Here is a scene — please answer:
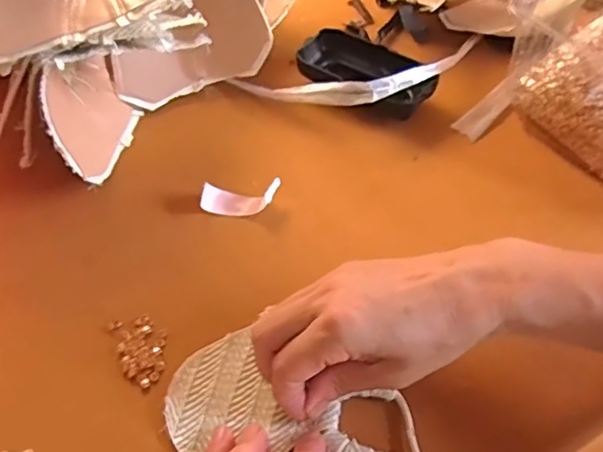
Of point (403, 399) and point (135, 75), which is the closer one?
point (403, 399)

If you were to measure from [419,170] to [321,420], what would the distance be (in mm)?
217

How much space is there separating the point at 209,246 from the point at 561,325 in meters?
0.230

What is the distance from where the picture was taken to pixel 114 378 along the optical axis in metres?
0.342

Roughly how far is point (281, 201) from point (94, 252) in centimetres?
13.7

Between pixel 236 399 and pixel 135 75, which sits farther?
pixel 135 75

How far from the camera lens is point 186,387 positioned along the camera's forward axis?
1.092ft

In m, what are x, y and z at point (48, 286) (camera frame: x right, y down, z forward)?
(-0.170, 0.041, 0.380)

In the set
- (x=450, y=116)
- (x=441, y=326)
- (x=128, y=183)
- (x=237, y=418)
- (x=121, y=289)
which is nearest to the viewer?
(x=441, y=326)

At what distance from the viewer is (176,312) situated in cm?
37.2

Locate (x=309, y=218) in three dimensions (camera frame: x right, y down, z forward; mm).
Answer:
(5, -3, 423)

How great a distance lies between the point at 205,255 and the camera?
0.403 metres

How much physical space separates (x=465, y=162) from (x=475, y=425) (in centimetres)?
21.2

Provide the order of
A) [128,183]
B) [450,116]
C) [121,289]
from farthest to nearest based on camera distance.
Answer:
[450,116] > [128,183] > [121,289]

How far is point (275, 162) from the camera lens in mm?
453

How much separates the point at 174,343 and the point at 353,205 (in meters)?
0.165

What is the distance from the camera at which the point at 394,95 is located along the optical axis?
1.574ft

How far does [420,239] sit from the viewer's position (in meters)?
0.407

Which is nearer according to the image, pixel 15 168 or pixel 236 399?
pixel 236 399

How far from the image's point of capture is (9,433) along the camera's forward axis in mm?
318

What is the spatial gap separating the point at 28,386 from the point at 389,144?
31.3cm

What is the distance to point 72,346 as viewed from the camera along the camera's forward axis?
0.355 meters

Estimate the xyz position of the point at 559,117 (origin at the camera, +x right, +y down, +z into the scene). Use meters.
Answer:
(0.182, -0.073, 0.442)
